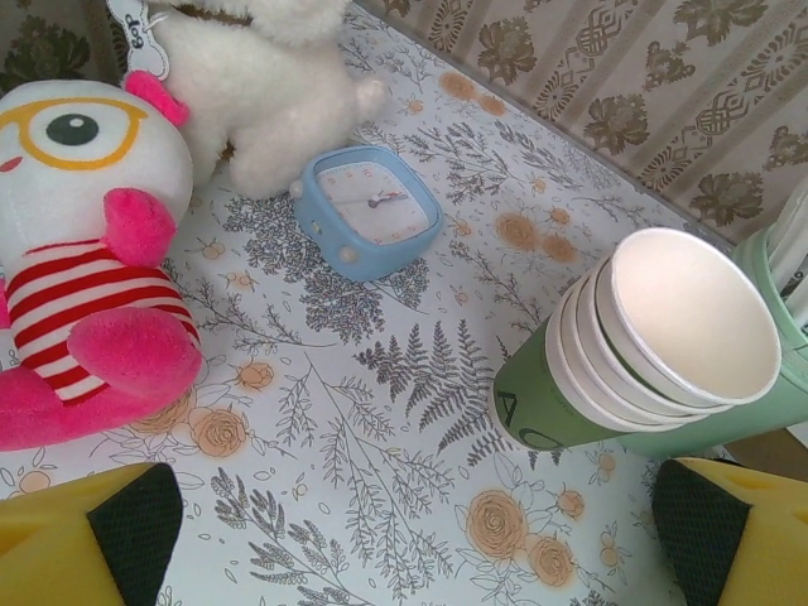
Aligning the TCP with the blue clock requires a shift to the left.
